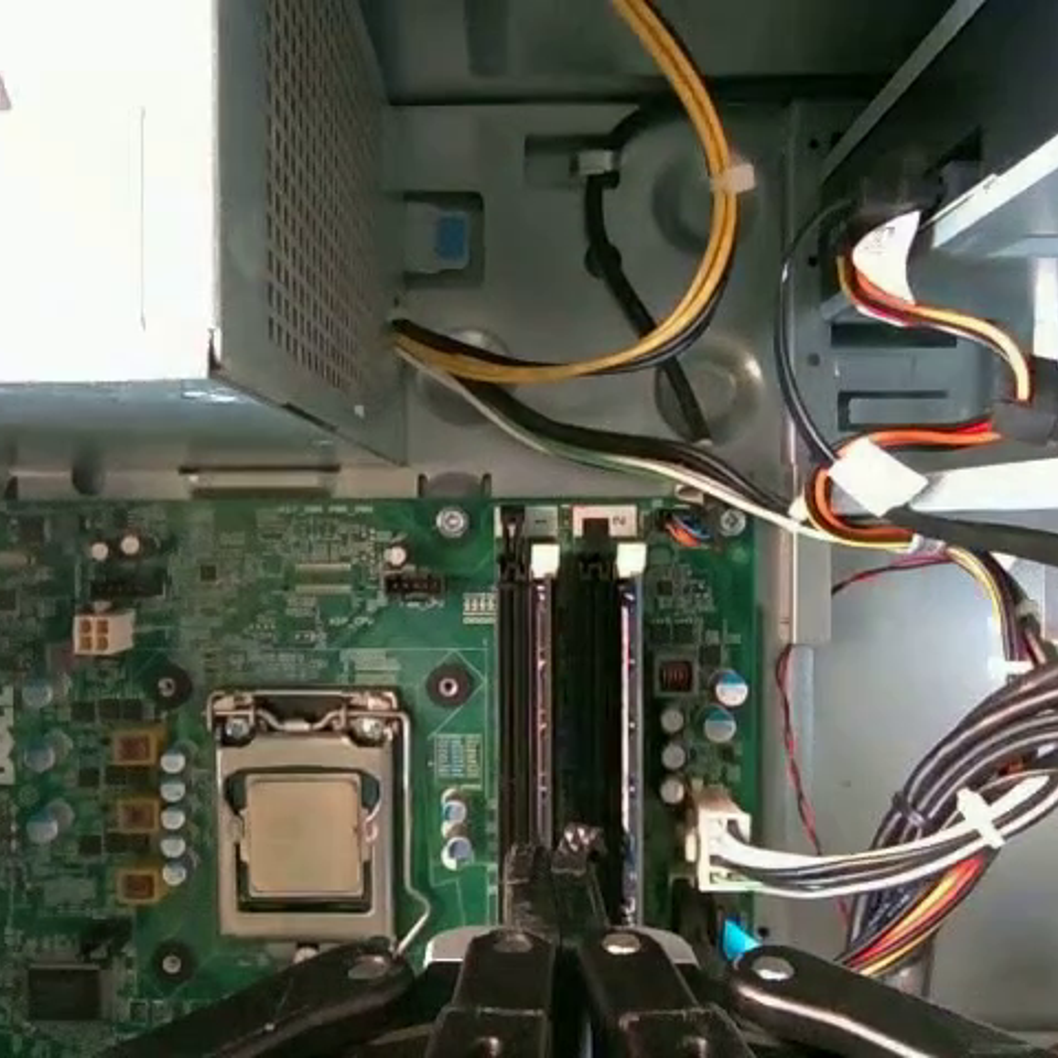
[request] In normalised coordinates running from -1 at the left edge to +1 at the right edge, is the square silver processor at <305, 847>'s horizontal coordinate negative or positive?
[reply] negative
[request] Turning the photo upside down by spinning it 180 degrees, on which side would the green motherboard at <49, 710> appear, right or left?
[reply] right
